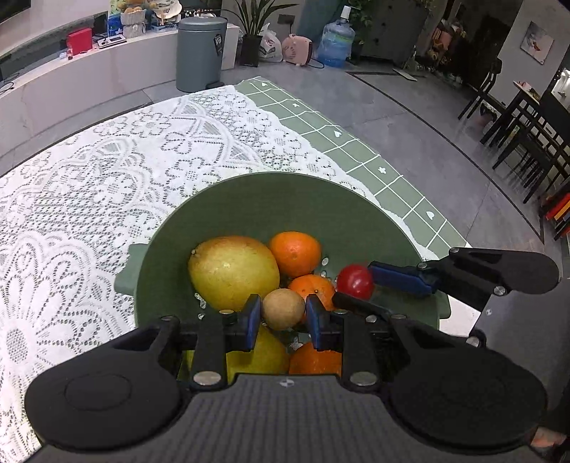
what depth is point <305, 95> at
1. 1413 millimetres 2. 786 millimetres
1.
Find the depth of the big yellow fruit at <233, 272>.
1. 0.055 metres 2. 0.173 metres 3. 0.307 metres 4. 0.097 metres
2.
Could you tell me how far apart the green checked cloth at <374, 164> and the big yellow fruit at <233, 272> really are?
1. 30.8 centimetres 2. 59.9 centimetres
1.
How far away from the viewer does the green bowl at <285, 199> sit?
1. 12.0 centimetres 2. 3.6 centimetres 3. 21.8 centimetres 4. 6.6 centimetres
3.
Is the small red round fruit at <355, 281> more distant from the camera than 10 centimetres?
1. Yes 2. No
1.
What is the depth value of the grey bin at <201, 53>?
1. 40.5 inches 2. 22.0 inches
1.
